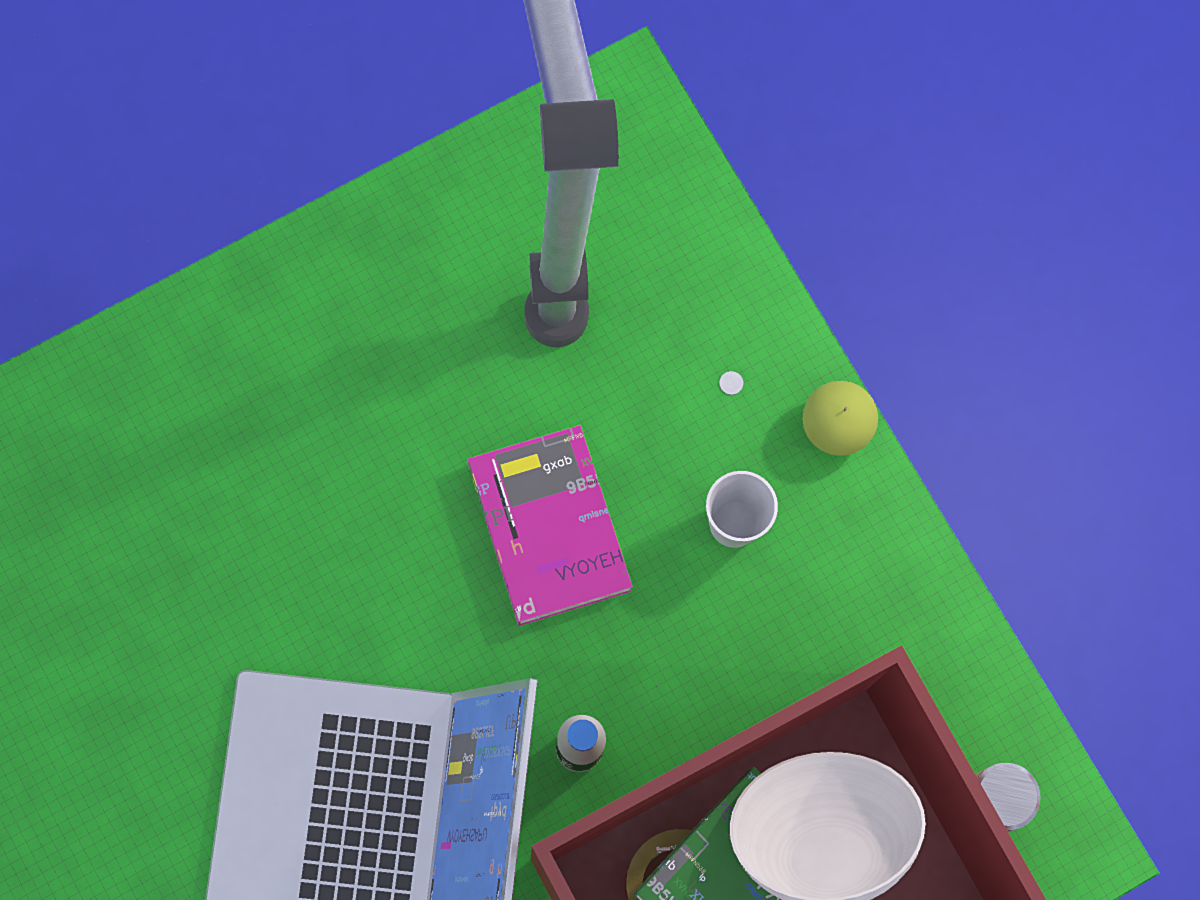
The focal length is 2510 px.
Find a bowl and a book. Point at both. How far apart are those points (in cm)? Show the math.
Bowl: pixel (827, 828), depth ≈ 241.3 cm
Book: pixel (549, 525), depth ≈ 260.0 cm
Offset across the image ≈ 39.4 cm
Depth offset = 260.0 - 241.3 = 18.7 cm
Straight-line distance = sqrt(offset across the image^2 + depth offset^2) = sqrt(39.4^2 + 18.7^2) = 43.6 cm
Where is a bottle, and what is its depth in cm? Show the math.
Pixel: (580, 743)
Opposite edges: (556, 743), (605, 743)
Span in the image = 605 - 556 = 49 px
Actual span ≈ 4.8 cm
Depth = focal length * actual span / span in the image = 2510 * 4.8 / 49 = 245.9 cm
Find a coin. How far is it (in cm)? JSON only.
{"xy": [731, 383], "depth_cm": 266.9}
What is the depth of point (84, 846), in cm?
254.4
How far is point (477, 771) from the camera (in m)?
2.47
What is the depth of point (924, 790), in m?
2.57
